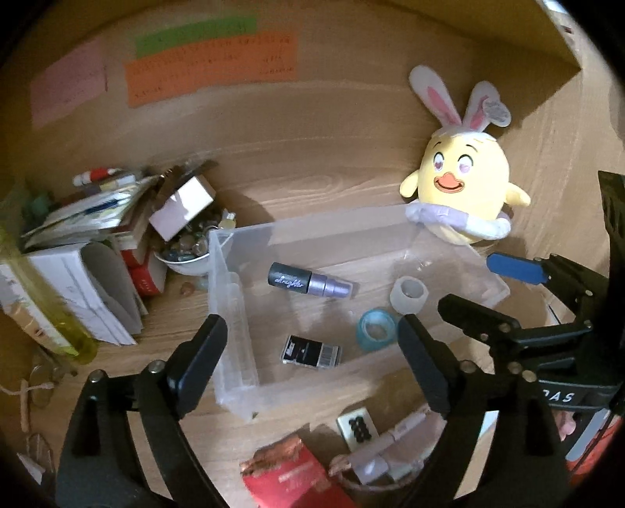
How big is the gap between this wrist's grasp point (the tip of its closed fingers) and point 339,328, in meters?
0.114

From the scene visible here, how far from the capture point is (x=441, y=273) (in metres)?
0.269

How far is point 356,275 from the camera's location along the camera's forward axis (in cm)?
29.1

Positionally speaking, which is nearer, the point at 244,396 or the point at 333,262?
the point at 244,396

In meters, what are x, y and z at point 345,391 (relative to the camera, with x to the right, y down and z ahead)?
(0.029, 0.122, 0.183)

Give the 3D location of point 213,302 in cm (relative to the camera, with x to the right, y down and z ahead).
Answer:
(-7.1, 3.6, 16.0)

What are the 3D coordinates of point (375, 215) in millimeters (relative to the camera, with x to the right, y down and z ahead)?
(73, -42, 269)

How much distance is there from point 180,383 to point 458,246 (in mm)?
276

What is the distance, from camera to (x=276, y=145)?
0.290 m

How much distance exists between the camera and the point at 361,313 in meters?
0.248

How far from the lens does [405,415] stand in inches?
6.42

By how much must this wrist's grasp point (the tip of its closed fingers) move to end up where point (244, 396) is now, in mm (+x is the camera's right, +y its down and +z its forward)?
(-38, 46, -17)

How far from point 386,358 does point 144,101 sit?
0.352 meters

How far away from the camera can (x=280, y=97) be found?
9.82 inches

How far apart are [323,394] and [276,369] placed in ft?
0.159

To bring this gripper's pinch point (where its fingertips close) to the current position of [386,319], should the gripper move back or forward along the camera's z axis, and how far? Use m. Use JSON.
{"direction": "forward", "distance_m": 0.088}

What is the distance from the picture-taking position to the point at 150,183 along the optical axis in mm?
211

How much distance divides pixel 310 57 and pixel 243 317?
316 mm

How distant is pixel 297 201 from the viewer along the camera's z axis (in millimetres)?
353

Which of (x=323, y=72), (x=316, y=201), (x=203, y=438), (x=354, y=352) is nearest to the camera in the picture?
(x=203, y=438)

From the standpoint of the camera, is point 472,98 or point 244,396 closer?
point 244,396

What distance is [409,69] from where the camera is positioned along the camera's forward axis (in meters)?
0.257

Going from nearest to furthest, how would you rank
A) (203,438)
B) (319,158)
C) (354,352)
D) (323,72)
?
(203,438) → (354,352) → (323,72) → (319,158)

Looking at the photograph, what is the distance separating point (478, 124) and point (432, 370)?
0.363 m

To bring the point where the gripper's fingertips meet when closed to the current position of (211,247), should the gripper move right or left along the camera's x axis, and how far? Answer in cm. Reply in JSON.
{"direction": "left", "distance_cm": 9.2}

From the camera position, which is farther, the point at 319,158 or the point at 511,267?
the point at 319,158

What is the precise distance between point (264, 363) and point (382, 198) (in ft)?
1.068
